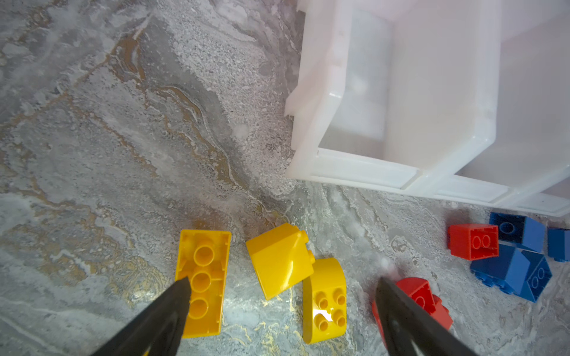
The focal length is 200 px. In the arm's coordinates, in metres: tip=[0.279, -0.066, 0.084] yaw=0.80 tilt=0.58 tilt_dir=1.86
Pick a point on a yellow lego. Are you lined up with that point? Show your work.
Yellow lego: at (282, 257)
Going straight down, the gripper lands at: (260, 256)
Offset right in the picture ≈ 0.016 m
Offset up in the picture ≈ -0.003 m
Picture right, in the arm's axes = (cos(yaw), sin(yaw)) = (cos(0.80), sin(0.80)) = (0.697, 0.717)
Picture up, in the arm's axes = (-sin(yaw), cos(yaw)) = (-0.717, 0.697)
Move = offset right * picture right + offset up * picture up = 0.016 * (0.697, 0.717) + (-0.003) * (-0.717, 0.697) = (0.013, 0.009) m
Target = tip + move = (0.279, -0.066) + (0.013, 0.009) = (0.292, -0.057) m
Length of the move = sqrt(0.013^2 + 0.009^2) = 0.016 m
Lined up (within 0.02 m)? 0.016 < 0.02, so yes
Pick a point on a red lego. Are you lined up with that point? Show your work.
Red lego: at (473, 239)
Going straight down, the gripper lands at: (260, 256)
Offset right in the picture ≈ 0.235 m
Offset up in the picture ≈ -0.012 m (measured parallel to the ground, though from here the point appears above the landing spot)
Picture right, in the arm's axes = (cos(yaw), sin(yaw)) = (cos(0.80), sin(0.80)) = (0.697, 0.717)
Picture up, in the arm's axes = (-sin(yaw), cos(yaw)) = (-0.717, 0.697)
Move = offset right * picture right + offset up * picture up = 0.235 * (0.697, 0.717) + (-0.012) * (-0.717, 0.697) = (0.172, 0.160) m
Target = tip + move = (0.279, -0.066) + (0.172, 0.160) = (0.451, 0.094) m
Length of the move = sqrt(0.172^2 + 0.160^2) = 0.235 m
Lined up (within 0.02 m)? 0.235 >= 0.02, so no
